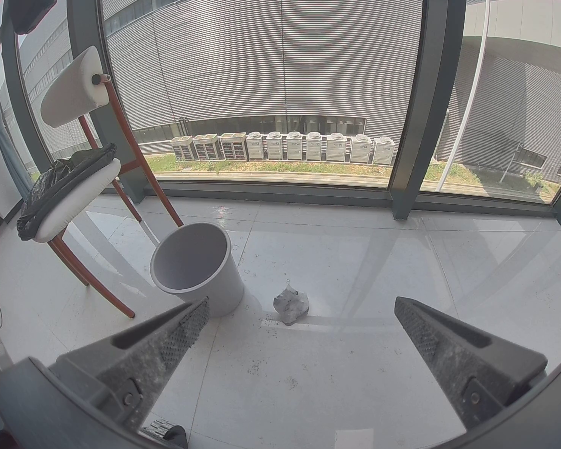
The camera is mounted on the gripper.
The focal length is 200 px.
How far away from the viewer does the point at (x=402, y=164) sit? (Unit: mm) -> 722 millimetres
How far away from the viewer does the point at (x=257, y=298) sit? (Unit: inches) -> 25.4 inches
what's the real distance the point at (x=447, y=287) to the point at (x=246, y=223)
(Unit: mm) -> 866 millimetres
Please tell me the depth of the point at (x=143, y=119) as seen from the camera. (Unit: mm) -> 867 millimetres
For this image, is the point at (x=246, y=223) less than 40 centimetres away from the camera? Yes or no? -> no
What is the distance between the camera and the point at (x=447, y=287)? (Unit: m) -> 0.561 metres
